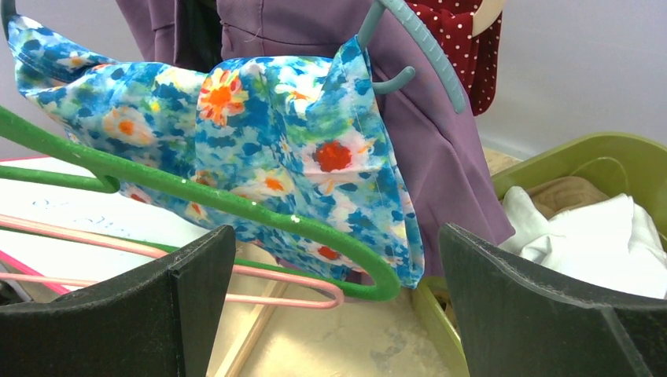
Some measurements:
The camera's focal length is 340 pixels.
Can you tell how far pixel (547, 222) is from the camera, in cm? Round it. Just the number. 41
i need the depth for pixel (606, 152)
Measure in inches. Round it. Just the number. 19
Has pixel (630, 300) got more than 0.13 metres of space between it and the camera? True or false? false
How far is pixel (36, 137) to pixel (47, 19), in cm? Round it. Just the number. 73
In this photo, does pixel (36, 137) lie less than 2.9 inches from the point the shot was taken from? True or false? false
